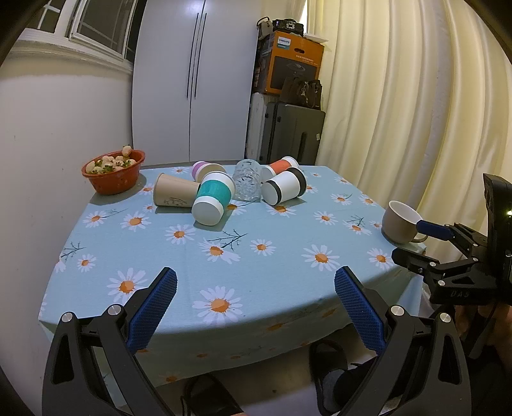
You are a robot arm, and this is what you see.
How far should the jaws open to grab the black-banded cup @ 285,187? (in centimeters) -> 6.2 cm.
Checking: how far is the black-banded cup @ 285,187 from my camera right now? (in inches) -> 16.7 in.
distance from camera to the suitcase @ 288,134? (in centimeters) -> 126.9 cm.
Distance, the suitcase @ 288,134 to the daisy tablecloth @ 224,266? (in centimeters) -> 119.5 cm.
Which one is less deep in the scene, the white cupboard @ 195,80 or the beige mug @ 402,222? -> The beige mug.
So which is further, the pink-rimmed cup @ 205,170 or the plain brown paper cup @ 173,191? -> The pink-rimmed cup.
